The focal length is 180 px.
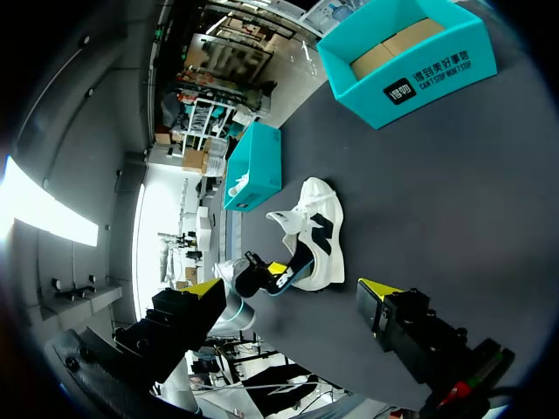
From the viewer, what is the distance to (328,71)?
0.312m

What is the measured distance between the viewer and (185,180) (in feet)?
12.364

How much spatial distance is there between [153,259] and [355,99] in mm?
4984

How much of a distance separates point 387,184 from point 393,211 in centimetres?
5.9

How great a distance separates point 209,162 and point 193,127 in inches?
58.40

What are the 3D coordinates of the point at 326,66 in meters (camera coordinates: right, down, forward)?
(0.081, -0.346, 0.319)

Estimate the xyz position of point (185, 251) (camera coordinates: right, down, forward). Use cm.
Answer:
(-259.3, 90.1, 389.7)

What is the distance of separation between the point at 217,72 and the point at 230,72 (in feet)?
5.344

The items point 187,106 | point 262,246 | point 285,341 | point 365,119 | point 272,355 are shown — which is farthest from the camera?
point 187,106

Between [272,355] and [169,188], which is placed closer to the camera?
[272,355]

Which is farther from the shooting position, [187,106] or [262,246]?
[187,106]

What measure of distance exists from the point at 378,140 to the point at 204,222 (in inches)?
88.53

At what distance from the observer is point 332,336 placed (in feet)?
1.318

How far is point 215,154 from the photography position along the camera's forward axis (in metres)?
2.765

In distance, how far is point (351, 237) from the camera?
1.342ft

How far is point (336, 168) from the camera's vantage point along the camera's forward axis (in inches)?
18.47

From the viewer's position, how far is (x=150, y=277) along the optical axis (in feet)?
11.061

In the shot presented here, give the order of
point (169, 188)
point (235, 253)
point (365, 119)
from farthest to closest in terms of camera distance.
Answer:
point (169, 188) > point (235, 253) > point (365, 119)

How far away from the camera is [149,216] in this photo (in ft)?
12.066

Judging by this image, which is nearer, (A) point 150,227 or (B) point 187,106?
(B) point 187,106

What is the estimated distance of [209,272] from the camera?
2010 millimetres

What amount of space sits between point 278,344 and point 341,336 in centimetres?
36.8

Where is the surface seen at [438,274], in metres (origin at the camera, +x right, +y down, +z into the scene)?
(0.251, 0.102, 0.229)
